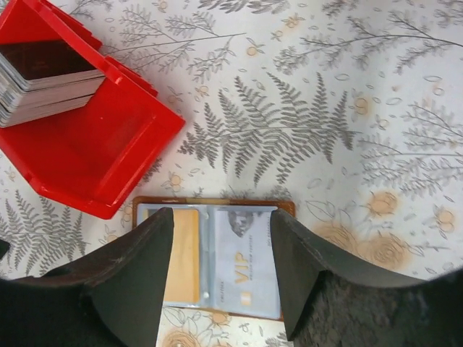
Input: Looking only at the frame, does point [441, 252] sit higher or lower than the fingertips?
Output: lower
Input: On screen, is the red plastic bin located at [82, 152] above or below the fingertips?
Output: above
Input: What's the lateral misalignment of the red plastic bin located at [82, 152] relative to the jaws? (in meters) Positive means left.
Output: +0.146
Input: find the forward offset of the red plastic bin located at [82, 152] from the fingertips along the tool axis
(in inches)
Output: 5.8
